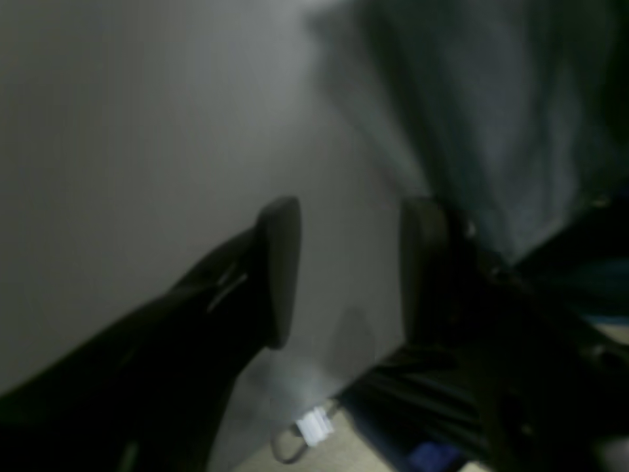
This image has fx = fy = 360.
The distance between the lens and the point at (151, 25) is 13 cm.
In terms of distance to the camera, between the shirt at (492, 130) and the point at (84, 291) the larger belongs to the shirt at (492, 130).
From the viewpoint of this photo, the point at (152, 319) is 7 cm away.
